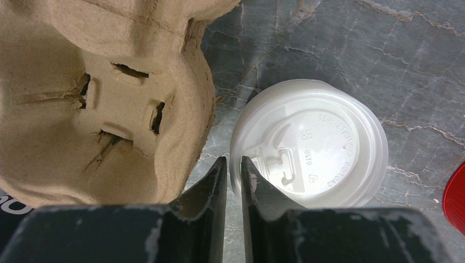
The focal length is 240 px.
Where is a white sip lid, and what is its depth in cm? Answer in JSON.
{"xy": [308, 134], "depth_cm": 14.4}
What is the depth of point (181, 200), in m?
0.08
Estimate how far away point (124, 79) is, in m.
0.14
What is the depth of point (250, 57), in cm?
16.4
